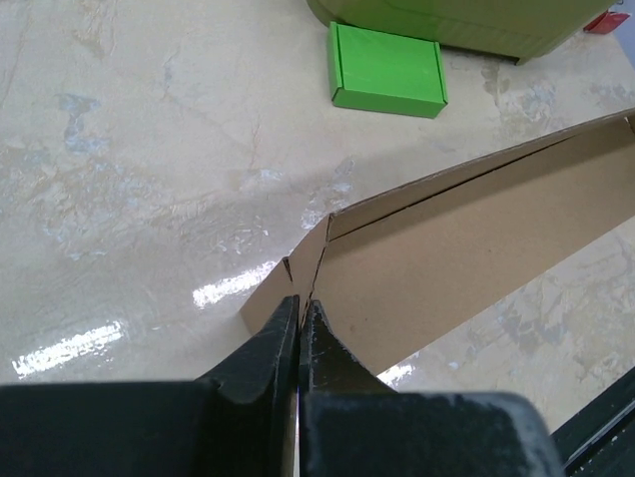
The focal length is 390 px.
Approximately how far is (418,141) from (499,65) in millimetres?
187

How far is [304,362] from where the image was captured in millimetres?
86

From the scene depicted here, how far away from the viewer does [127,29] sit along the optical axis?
0.37 metres

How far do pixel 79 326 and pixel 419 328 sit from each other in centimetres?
25.2

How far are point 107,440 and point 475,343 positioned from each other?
40.6cm

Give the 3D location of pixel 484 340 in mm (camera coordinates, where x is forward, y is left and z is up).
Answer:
(390, -169, -103)

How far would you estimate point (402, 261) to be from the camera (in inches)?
7.61

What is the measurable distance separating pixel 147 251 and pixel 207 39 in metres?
0.22

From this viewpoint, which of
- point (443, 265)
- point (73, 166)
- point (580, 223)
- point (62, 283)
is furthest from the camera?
point (73, 166)

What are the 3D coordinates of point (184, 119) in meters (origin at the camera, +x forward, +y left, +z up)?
(0.359, 0.122, 0.109)

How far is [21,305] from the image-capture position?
0.29 m

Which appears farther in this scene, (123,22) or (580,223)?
(123,22)

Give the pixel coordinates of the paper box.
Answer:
(468, 239)

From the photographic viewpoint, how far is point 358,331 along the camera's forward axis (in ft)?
0.58

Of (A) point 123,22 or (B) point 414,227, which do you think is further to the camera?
(A) point 123,22

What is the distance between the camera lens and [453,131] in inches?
17.72

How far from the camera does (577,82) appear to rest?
543mm

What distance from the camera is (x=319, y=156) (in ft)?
1.28
